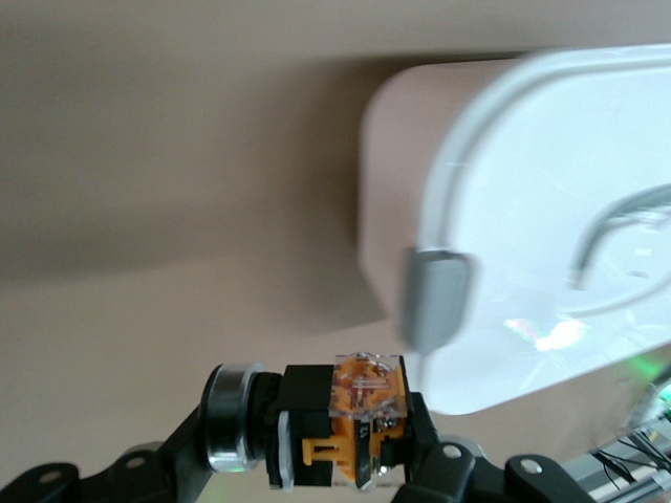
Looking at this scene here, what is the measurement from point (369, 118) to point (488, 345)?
0.566ft

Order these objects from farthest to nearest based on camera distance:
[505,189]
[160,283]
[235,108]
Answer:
[160,283] > [235,108] > [505,189]

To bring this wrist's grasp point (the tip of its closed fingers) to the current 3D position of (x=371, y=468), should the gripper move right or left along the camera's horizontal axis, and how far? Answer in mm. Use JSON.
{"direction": "right", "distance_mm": 20}

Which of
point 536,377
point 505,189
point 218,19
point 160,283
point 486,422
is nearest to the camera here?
point 505,189

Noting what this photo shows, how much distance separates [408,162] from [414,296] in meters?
0.067

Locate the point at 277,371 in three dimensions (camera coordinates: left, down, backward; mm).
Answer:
(64, 119, -419)

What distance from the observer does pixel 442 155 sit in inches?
6.82

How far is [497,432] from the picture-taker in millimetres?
698

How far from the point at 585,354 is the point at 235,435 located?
0.931 ft

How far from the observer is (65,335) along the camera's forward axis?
1.035 feet

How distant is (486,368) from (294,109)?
220mm

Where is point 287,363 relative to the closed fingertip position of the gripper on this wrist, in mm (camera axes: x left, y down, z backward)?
(42, 48, -254)

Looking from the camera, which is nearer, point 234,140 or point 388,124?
point 388,124

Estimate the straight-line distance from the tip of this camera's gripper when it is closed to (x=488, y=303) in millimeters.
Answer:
119

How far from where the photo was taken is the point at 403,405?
0.398ft

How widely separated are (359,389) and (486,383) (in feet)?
0.582

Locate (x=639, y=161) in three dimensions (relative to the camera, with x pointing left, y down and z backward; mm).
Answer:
(-157, -49, -211)

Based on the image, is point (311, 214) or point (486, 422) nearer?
point (311, 214)

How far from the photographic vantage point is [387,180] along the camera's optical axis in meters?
0.246

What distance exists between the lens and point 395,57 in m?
0.294

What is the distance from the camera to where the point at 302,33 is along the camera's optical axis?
0.868 ft

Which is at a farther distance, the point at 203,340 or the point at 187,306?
the point at 203,340

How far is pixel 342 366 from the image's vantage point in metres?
0.141

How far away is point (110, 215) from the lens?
0.281 meters

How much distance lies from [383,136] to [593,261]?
0.490ft

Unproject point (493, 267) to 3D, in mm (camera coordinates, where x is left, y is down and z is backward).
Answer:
(-81, 6, -213)

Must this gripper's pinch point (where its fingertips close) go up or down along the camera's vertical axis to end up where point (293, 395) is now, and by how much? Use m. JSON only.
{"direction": "up", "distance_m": 0.019}
